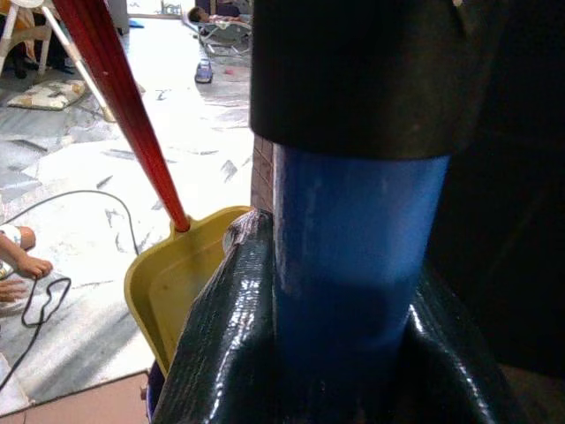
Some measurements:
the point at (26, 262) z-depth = 96.8 cm.
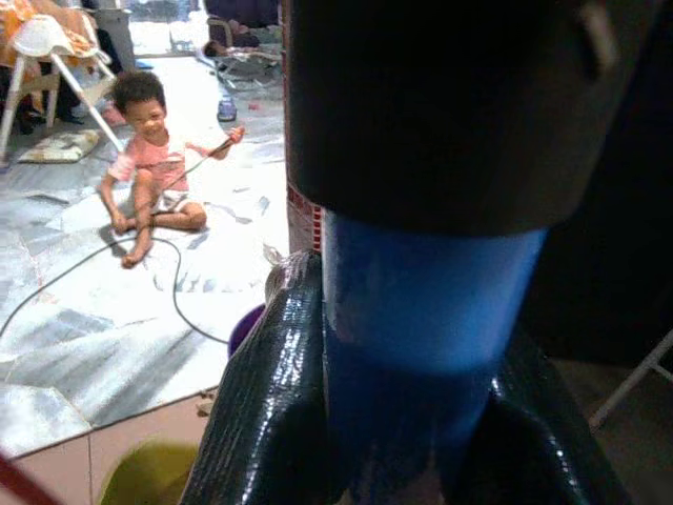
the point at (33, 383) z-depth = 101.6 cm.
